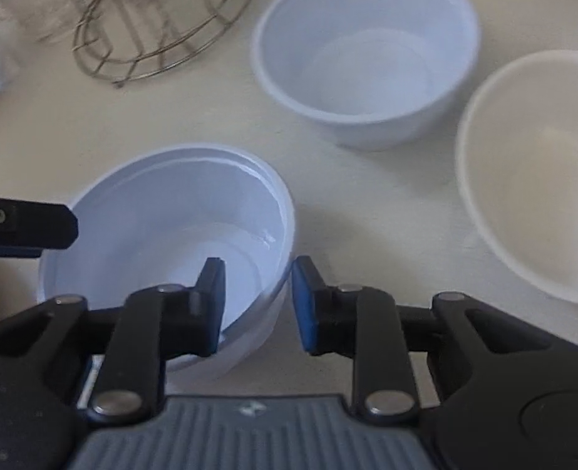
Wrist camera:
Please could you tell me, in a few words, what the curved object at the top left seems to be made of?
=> Metal wire
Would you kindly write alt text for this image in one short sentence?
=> A black gripper reaches around the rim of a pale bowl on a light surface, with other bowls and a wire object nearby.
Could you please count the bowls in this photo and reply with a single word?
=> Three
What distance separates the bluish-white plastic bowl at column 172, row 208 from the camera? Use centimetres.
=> 18.6 centimeters from the camera.
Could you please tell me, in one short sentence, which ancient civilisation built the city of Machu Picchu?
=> Machu Picchu was built by the Inca civilisation.
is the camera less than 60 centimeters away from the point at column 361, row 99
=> yes
